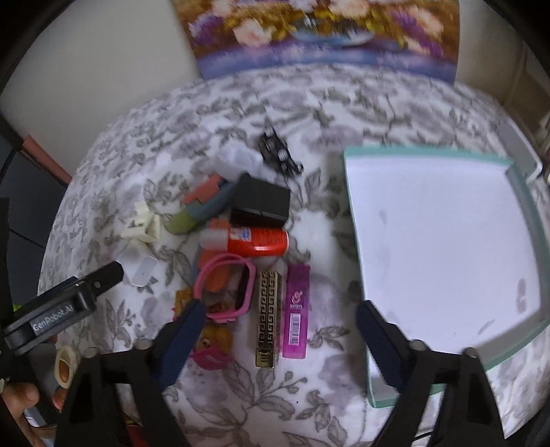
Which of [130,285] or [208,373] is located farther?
[130,285]

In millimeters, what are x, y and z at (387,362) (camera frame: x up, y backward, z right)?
(-50, -69, 45)

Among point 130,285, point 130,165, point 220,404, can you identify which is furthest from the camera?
point 130,165

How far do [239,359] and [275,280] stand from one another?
0.274ft

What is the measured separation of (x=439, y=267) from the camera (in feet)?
0.516

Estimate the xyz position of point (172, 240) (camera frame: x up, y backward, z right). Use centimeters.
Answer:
(0.2, -23.1, -12.8)

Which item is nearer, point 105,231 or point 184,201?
point 184,201

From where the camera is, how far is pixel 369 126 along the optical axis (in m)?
0.233

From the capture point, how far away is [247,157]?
0.720ft

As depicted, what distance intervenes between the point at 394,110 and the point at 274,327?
0.326 m

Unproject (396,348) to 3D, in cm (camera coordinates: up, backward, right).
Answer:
(-4.1, -6.5, 4.5)

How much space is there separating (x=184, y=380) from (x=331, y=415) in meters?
0.149

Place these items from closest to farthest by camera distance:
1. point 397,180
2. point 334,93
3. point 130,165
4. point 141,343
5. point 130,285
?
point 141,343
point 397,180
point 130,285
point 334,93
point 130,165

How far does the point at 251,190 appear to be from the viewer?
18.3 cm

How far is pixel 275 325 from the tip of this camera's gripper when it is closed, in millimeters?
41

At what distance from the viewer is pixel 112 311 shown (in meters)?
0.216

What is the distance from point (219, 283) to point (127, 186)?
275 mm

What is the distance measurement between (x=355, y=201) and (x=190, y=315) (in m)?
0.177

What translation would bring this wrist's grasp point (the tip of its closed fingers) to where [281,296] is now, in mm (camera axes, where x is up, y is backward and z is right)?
(-12, -55, 1)

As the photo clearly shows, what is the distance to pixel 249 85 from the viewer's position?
0.328m

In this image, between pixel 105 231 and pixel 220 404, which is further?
pixel 105 231

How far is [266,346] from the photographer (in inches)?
5.97

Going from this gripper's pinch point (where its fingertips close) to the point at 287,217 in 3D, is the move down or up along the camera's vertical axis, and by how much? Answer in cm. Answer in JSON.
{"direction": "up", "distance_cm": 5.8}

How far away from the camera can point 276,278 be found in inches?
6.74

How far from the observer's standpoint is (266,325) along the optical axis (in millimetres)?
158

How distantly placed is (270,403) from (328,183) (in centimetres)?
22.5

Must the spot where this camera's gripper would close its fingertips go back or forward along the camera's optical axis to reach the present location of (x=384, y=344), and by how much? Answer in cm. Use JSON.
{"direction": "back", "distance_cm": 5.6}
